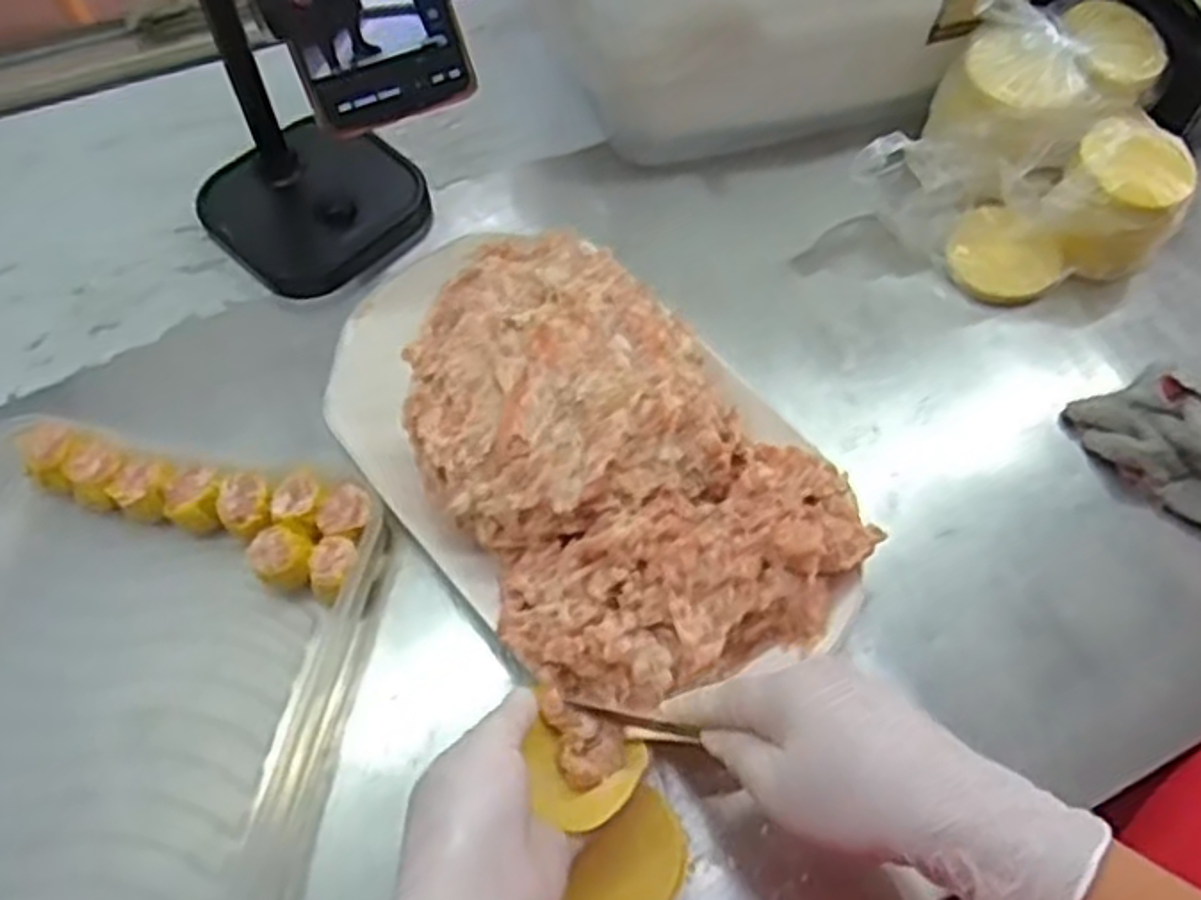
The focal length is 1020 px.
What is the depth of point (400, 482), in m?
0.51
